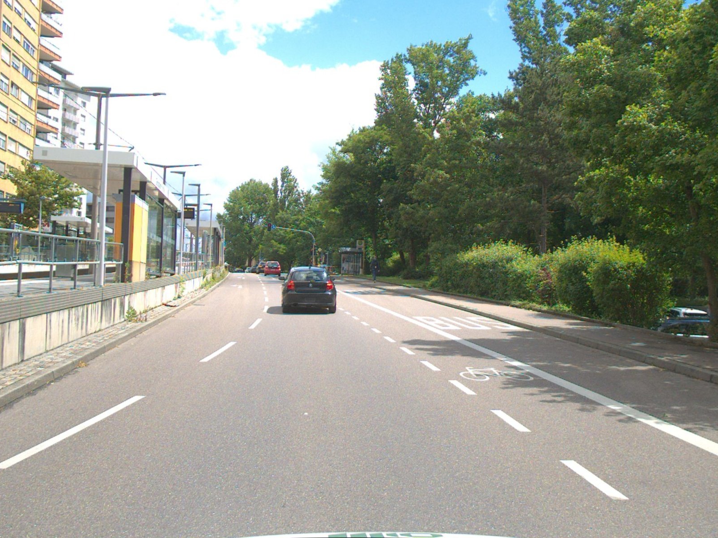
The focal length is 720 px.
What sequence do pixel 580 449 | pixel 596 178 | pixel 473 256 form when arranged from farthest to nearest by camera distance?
1. pixel 473 256
2. pixel 596 178
3. pixel 580 449

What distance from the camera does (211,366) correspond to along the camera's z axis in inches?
425

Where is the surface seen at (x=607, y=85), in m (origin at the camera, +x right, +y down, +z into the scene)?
(4.82, -3.39, 14.10)

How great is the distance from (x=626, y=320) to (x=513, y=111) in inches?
915

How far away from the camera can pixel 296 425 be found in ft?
23.0

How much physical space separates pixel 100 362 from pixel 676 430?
8104 millimetres

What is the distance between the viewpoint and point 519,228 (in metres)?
44.7

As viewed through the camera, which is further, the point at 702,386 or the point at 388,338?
the point at 388,338

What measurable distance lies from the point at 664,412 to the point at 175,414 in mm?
5170

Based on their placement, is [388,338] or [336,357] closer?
[336,357]

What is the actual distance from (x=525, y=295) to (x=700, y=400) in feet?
60.4

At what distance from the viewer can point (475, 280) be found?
3173cm

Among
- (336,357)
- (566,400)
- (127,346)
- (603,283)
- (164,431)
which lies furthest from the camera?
(603,283)

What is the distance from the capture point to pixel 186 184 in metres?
29.6

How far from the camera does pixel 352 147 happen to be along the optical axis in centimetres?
6847

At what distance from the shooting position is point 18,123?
7677cm

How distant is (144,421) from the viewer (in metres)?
7.13

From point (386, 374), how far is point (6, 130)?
243 feet

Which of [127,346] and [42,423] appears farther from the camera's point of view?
[127,346]

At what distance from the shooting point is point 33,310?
10.2m

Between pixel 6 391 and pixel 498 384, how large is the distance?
5994 millimetres

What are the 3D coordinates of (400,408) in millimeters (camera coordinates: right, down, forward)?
(456, 1451, 7928)

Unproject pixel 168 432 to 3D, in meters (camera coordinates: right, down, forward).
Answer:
(-1.73, 1.42, 6.58)
